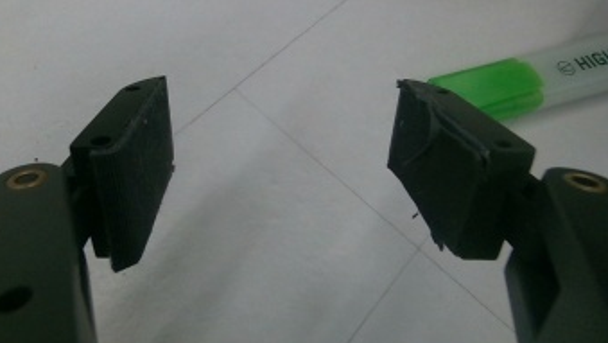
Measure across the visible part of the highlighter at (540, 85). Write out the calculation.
True span ~ 2.4 cm
Edge pixels: (532, 53), (546, 109)
Span in pixels = sqrt((546 - 532)**2 + (109 - 53)**2) = 58 px
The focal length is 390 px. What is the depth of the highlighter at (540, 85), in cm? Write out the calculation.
Depth = focal length * true span / span in pixels = 390 * 2.4 / 58 = 16.1 cm
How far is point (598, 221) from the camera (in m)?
0.062
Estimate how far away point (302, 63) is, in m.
0.169
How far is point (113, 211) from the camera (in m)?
0.079
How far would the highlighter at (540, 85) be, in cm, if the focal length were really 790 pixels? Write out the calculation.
Depth = focal length * true span / span in pixels = 790 * 2.4 / 58 = 32.7 cm
